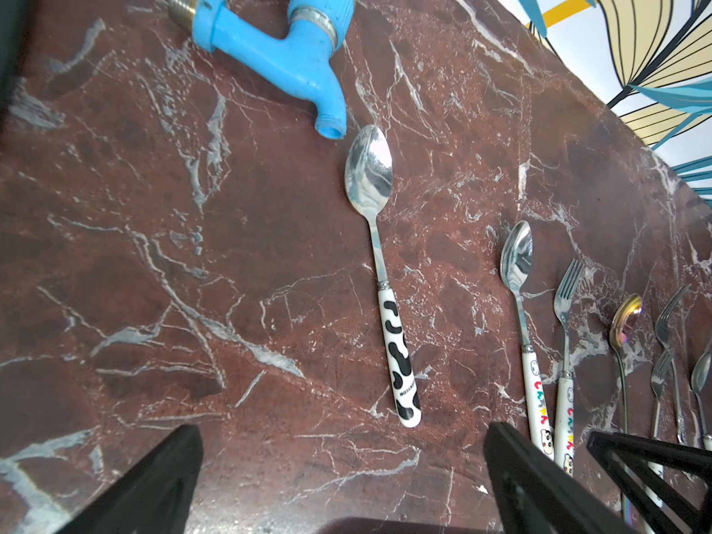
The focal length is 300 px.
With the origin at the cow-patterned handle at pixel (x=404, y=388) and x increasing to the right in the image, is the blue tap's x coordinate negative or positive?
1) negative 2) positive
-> 1) negative
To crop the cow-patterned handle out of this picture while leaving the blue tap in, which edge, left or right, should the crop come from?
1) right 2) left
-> 1) right
